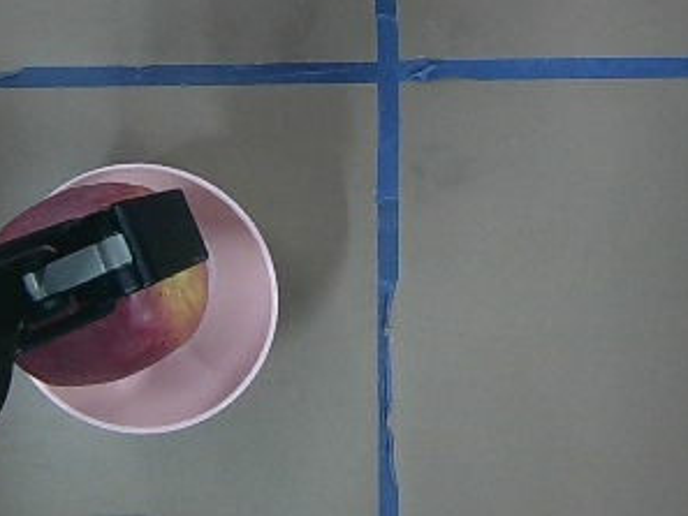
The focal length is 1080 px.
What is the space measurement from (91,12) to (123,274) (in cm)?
22.4

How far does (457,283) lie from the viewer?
0.522 meters

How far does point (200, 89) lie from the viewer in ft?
1.668

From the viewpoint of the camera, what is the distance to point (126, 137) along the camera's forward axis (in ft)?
1.688

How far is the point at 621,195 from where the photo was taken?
509 mm

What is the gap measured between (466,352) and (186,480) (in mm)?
153

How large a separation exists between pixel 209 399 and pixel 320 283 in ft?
0.251

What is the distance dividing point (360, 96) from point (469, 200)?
7.2 cm

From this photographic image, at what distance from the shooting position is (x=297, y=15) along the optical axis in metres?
0.499

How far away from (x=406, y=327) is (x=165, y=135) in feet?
0.487

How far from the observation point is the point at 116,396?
19.71 inches

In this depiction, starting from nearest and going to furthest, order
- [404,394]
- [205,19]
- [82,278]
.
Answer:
[82,278] → [205,19] → [404,394]

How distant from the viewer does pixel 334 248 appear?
52.2 centimetres

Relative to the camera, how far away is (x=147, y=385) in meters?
0.509

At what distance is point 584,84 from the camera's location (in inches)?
19.67

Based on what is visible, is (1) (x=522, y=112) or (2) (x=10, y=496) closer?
(1) (x=522, y=112)

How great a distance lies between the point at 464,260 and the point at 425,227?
2.5 cm

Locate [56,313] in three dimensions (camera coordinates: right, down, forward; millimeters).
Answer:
(-86, 16, 328)

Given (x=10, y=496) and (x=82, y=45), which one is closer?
(x=82, y=45)

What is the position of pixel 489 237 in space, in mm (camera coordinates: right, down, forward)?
(70, -10, 517)

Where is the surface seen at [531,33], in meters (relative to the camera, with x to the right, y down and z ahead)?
(0.088, -0.106, 0.496)

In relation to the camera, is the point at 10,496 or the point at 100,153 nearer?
the point at 100,153

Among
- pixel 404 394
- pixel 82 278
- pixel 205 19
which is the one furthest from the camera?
pixel 404 394
